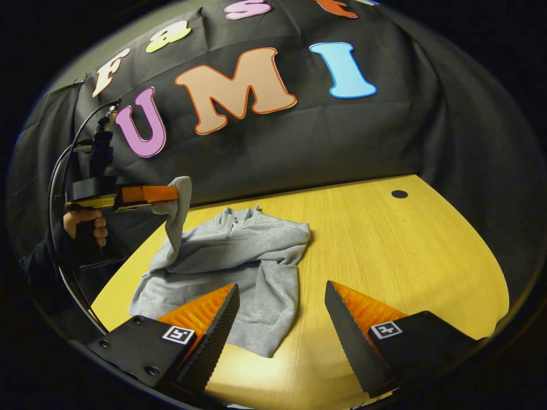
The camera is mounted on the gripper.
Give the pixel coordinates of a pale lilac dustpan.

I can't answer that: there isn't a pale lilac dustpan in the photo.

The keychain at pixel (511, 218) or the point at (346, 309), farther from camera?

I can't spot any keychain.

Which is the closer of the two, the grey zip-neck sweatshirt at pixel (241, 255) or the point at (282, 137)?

The grey zip-neck sweatshirt at pixel (241, 255) is closer to the camera.

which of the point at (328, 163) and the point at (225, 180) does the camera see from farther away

The point at (225, 180), by depth.

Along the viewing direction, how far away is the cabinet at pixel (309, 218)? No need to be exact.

This photo doesn't show any cabinet.

